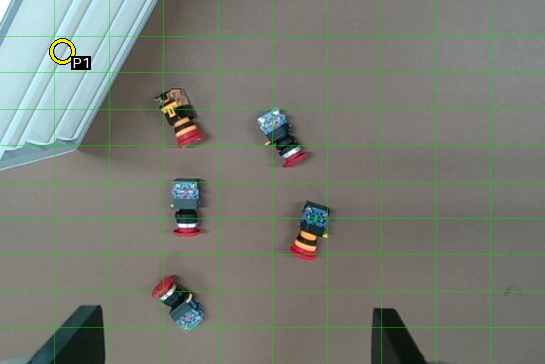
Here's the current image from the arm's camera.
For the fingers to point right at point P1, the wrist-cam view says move up.
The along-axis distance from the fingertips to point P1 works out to 31.1 centimetres.
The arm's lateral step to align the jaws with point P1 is 19.7 centimetres to the left.
